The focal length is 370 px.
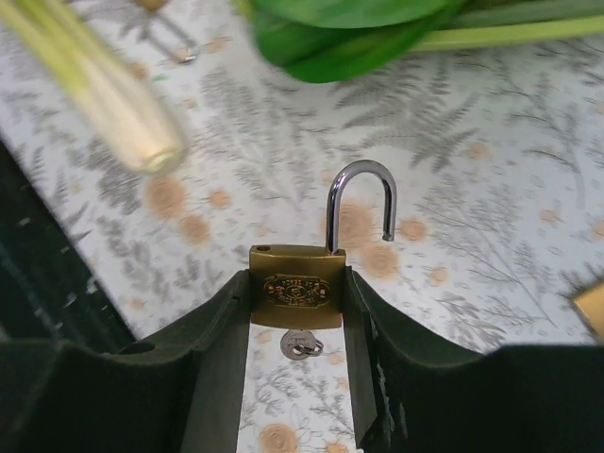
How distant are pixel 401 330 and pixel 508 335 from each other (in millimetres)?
278

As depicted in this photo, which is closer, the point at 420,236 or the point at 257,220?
the point at 420,236

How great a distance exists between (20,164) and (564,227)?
506 mm

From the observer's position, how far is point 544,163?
0.960 ft

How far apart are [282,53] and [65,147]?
0.266 metres

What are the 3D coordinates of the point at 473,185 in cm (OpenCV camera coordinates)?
(14.0, -3.7, 30.3)

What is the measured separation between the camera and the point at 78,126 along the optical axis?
13.88 inches

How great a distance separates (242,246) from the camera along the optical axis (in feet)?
1.116

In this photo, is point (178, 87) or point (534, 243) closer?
point (534, 243)

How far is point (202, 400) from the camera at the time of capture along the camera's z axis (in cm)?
6.8

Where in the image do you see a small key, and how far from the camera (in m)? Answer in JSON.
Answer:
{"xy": [301, 344], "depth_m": 0.165}

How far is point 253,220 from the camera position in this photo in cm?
33.6

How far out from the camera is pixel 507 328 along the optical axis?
311mm

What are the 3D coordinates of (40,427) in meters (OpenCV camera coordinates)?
(-0.023, 0.017, 0.032)

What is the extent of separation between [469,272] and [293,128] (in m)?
0.193

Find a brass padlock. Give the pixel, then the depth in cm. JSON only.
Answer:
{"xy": [297, 299], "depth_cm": 14.1}

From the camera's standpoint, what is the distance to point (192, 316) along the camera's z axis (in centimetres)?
9.7

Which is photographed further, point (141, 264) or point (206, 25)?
point (141, 264)

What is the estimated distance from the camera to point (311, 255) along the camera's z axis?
0.139 metres
